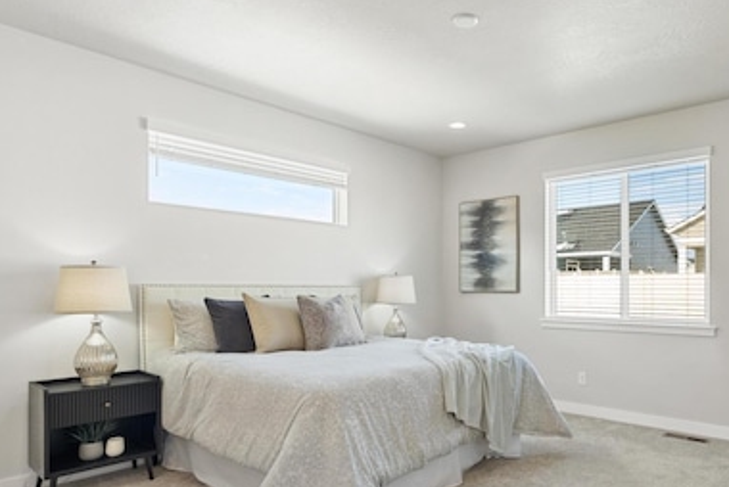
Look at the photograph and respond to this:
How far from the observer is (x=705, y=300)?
12.7ft

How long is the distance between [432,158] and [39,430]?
13.7 ft

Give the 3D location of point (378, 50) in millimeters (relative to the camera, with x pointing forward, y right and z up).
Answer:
(3363, 108, 1133)

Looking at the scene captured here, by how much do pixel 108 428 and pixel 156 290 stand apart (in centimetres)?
89

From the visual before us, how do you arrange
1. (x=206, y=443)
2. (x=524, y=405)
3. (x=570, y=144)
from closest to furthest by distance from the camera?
(x=206, y=443), (x=524, y=405), (x=570, y=144)

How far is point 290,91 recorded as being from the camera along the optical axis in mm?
4118

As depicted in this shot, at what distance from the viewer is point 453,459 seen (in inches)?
116

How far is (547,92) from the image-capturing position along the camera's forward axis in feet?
12.7

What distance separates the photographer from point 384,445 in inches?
97.3

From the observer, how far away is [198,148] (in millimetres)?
4095

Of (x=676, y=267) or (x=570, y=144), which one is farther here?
(x=570, y=144)

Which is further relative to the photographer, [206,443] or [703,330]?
[703,330]

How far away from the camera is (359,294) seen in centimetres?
493

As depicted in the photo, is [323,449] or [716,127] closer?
[323,449]

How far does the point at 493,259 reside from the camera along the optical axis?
5.29 meters

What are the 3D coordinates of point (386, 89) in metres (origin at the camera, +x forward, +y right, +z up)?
(3.98, 0.18, 1.08)

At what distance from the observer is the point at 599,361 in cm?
442

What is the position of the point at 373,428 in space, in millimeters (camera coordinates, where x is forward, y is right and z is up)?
(2451, 47, -862)

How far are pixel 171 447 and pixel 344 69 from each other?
8.61ft

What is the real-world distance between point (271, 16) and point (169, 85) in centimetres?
124

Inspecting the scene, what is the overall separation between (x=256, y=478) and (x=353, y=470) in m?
0.72

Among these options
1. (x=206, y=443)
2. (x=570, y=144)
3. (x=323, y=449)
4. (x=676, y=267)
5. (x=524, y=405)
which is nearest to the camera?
(x=323, y=449)

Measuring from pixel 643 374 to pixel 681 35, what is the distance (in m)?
2.58
